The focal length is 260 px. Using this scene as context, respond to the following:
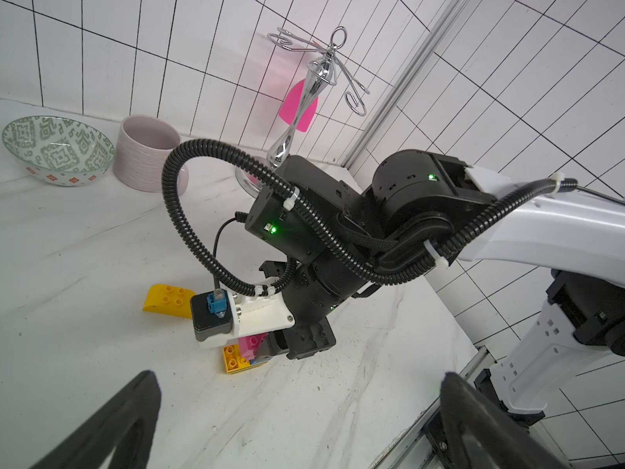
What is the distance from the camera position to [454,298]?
0.80 meters

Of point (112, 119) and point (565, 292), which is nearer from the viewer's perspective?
point (565, 292)

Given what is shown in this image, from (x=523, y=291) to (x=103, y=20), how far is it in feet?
3.38

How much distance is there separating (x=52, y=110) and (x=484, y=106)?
980mm

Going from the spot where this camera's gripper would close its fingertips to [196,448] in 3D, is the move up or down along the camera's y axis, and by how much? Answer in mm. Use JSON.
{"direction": "down", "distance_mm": 171}

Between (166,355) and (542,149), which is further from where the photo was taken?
(542,149)

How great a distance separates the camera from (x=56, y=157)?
385 millimetres

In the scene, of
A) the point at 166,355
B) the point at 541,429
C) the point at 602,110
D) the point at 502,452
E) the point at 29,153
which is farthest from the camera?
the point at 541,429

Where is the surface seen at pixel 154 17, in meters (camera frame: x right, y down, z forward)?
(-0.284, -0.364, 0.461)

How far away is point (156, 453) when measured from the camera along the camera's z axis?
0.868 feet

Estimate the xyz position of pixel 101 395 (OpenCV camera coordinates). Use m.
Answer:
(-0.224, 0.159, 0.268)

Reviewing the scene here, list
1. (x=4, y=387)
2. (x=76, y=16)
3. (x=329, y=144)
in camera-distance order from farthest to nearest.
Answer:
(x=329, y=144) > (x=76, y=16) > (x=4, y=387)

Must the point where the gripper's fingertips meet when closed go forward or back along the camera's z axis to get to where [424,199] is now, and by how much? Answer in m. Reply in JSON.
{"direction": "forward", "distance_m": 0.091}

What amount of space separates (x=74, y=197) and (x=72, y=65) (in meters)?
0.25

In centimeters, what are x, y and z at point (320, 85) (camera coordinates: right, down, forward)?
(1.6, -27.8, 52.7)

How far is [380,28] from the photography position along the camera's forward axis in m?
0.71

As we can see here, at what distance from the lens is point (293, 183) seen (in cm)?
19.1

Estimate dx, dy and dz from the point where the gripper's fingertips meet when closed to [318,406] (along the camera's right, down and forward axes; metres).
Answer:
(0.011, 0.188, 0.295)

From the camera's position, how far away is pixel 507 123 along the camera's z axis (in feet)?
2.31

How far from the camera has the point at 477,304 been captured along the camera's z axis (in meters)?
0.76

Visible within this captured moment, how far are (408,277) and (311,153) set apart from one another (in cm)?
76.8

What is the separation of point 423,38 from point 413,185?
2.756ft

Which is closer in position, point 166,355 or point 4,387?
point 4,387

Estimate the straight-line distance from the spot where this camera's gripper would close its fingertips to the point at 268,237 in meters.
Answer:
0.13

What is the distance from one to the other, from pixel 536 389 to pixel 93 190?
70.9 centimetres

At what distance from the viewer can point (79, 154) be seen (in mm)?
402

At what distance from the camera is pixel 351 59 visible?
73.3 centimetres
